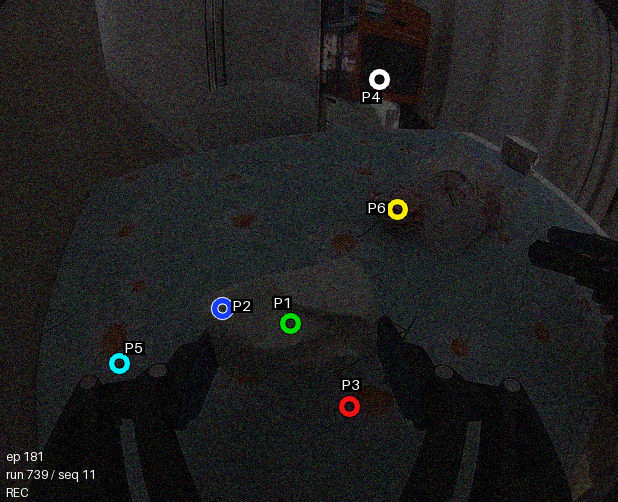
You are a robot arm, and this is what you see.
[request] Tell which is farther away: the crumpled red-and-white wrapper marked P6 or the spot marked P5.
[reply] The crumpled red-and-white wrapper marked P6.
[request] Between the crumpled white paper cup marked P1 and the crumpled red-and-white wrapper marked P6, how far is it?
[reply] 15.6 cm.
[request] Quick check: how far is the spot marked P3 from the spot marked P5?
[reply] 15.1 cm.
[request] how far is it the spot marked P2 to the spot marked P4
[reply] 117.1 cm.
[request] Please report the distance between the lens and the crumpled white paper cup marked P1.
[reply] 9.7 cm.
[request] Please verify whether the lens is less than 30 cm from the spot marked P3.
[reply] Yes.
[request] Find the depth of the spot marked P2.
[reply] 9.3 cm.
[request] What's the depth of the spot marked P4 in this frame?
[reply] 91.3 cm.
